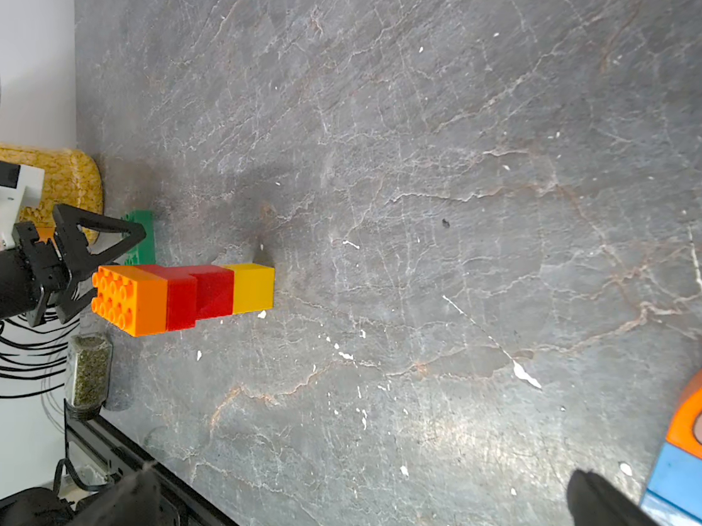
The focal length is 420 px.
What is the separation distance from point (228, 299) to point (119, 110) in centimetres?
37.4

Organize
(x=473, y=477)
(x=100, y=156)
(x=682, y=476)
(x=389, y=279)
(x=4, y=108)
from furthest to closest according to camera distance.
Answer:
(x=4, y=108), (x=100, y=156), (x=389, y=279), (x=473, y=477), (x=682, y=476)

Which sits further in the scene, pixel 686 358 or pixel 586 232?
pixel 586 232

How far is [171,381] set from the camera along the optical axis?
47.7cm

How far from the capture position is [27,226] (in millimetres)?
376

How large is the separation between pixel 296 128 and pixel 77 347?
1.461 feet

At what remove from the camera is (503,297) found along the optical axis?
0.222 metres

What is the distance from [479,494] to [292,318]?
0.175 metres

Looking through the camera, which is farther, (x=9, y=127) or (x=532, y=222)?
(x=9, y=127)

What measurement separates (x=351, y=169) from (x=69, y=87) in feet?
2.127

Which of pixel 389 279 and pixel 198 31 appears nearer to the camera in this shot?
pixel 389 279

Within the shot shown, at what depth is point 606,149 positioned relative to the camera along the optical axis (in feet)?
0.614

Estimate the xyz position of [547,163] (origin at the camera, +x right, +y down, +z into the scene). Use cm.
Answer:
(9.7, -4.6, 20.5)

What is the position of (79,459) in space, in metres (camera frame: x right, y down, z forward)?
(-0.421, 0.284, 0.676)

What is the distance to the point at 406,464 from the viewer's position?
0.882 ft

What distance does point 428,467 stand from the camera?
257 millimetres

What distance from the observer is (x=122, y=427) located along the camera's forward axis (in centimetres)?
57.2

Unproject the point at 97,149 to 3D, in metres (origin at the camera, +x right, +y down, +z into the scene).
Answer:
(-0.355, -0.149, 0.603)

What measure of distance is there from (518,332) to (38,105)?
0.782 m

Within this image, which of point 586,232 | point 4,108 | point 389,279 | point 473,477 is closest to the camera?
point 586,232

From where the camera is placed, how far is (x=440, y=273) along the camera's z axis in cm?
24.7

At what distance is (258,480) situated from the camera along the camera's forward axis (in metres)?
0.375

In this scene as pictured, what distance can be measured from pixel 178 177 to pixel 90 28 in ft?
1.101
